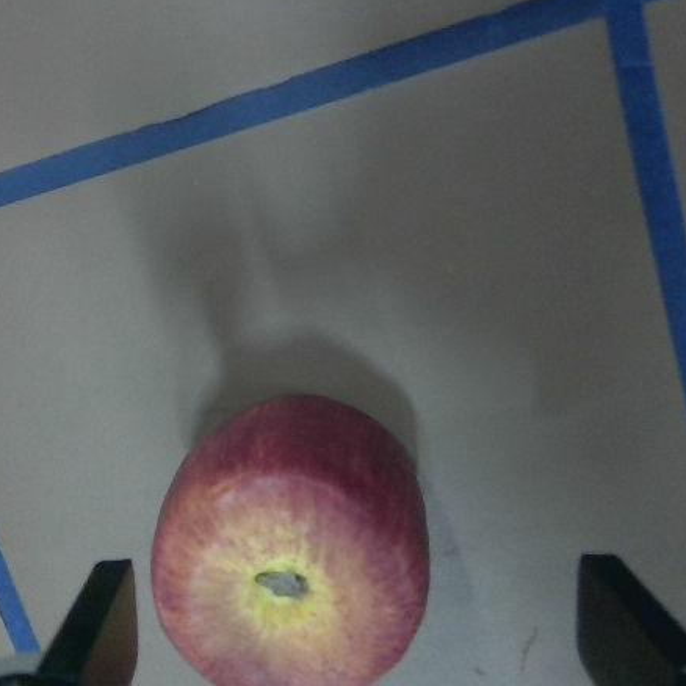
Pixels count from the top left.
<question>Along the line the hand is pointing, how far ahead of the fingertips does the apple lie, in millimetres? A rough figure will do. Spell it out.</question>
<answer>fourteen millimetres</answer>
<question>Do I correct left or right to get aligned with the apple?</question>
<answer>left</answer>
